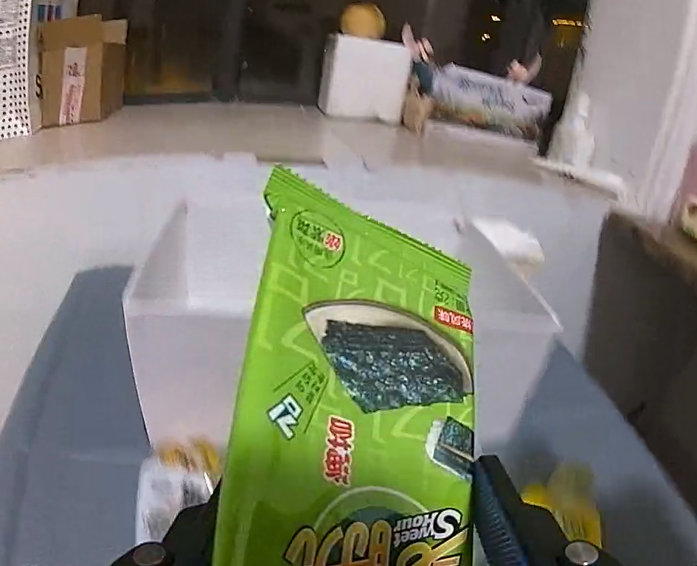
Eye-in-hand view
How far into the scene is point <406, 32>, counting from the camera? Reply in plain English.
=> The distance from the camera to point <406, 32> is 950 millimetres.
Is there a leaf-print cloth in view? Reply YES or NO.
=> NO
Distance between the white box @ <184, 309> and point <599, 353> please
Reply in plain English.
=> The real-world distance between the white box @ <184, 309> and point <599, 353> is approximately 968 millimetres.
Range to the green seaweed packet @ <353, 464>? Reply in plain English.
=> Seen from the camera, the green seaweed packet @ <353, 464> lies at a depth of 95 millimetres.
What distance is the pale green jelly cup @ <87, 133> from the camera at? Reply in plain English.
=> I'd need a view that shows the pale green jelly cup, and this one doesn't.
